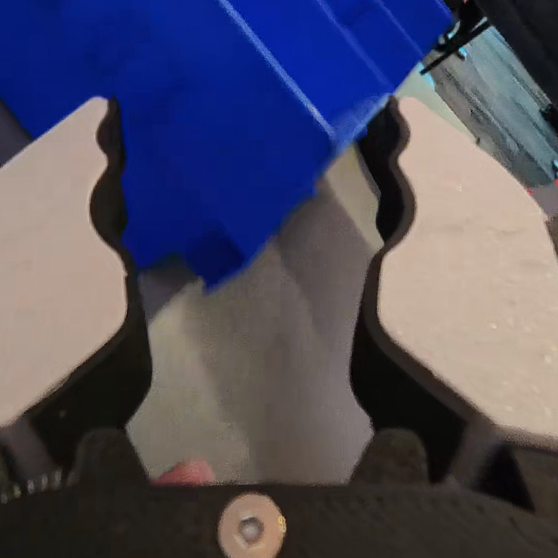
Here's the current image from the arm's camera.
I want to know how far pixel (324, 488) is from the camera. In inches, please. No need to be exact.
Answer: 2 in
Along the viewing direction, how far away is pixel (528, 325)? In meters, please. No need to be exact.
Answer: 0.08 m
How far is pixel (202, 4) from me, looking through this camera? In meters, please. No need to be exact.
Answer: 0.13 m
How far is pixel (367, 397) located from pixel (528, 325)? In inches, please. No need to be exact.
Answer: 1 in
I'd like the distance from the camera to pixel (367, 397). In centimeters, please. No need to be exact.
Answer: 8 cm
